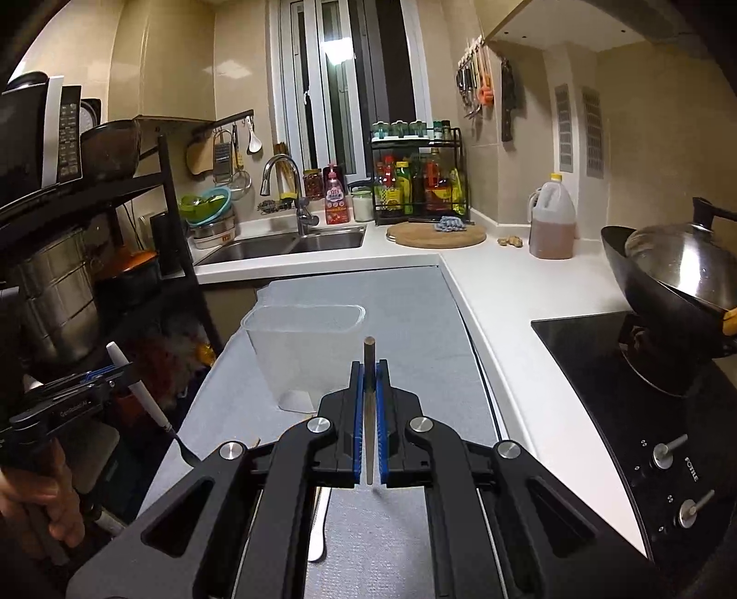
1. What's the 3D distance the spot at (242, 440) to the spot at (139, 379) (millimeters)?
Around 199mm.
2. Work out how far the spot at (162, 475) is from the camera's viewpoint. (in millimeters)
Around 262mm.
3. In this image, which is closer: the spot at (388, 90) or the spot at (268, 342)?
The spot at (268, 342).
